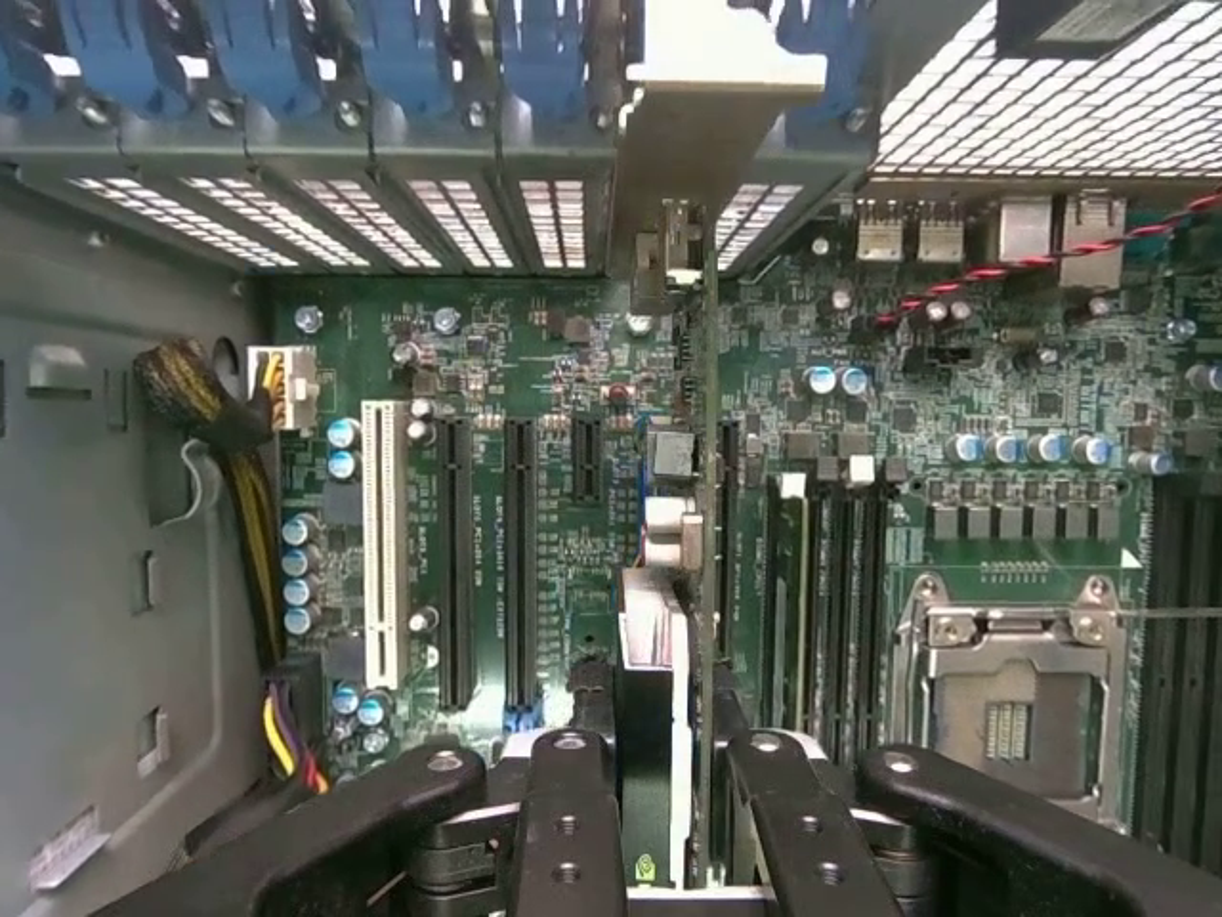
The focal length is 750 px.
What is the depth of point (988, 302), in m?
0.230
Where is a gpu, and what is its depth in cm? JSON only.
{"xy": [659, 709], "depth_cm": 11.6}
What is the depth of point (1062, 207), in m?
0.202
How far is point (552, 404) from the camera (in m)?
0.231
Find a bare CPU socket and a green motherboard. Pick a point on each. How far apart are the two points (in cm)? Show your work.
Bare CPU socket: at (1003, 709), depth ≈ 23.9 cm
Green motherboard: at (518, 365), depth ≈ 23.0 cm
Difference in the image plane ≈ 18.8 cm
Depth difference = 23.9 − 23.0 = 0.9 cm
Straight-line distance = √(difference in the image plane² + depth difference²) = √(18.8² + 0.9²) = 18.8 cm
